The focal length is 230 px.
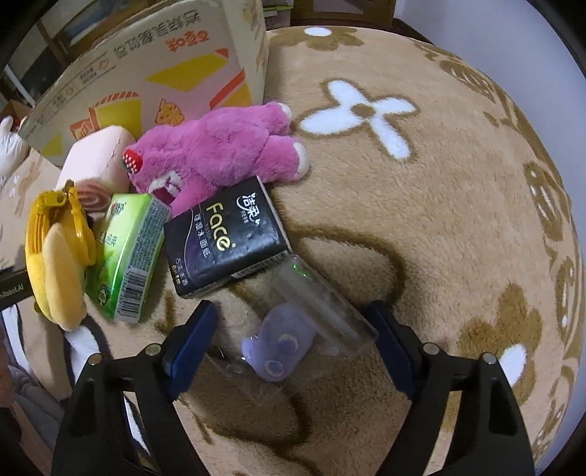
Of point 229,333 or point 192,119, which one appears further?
point 192,119

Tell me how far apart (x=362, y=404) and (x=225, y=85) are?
20.4 cm

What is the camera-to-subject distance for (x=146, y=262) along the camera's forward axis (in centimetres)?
11.2

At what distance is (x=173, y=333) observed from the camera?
7.8 cm

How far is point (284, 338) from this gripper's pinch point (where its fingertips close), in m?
0.034

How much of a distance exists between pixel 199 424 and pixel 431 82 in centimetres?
35.1

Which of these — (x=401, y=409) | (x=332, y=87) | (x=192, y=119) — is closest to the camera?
(x=401, y=409)

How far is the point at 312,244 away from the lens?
123mm

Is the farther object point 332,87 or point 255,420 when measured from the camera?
point 332,87

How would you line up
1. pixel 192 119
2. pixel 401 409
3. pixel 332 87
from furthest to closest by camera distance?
pixel 332 87
pixel 192 119
pixel 401 409

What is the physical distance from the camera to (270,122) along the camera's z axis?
0.410ft

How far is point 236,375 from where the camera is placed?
108 mm

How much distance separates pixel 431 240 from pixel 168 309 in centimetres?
16.6

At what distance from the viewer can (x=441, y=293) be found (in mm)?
110

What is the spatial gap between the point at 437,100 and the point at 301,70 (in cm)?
13.3

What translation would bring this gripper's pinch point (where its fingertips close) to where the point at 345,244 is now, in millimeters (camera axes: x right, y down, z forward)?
(28, -36, -7)

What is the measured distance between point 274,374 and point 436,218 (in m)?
0.128

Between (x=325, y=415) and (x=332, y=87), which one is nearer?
(x=325, y=415)

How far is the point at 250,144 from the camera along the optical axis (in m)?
0.107

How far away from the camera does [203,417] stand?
99 mm

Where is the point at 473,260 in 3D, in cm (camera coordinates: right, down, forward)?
(11.8, 1.1, 11.2)

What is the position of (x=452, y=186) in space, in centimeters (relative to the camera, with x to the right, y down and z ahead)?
(11.2, -4.0, 12.6)

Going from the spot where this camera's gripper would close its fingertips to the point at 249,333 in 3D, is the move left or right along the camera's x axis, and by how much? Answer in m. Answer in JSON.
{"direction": "left", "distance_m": 0.024}

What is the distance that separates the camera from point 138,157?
0.334 feet

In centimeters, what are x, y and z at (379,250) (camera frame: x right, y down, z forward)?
(4.9, 0.4, 11.9)

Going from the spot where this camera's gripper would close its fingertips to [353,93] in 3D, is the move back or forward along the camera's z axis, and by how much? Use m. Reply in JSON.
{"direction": "forward", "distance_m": 0.025}

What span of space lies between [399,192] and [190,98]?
5.89 inches
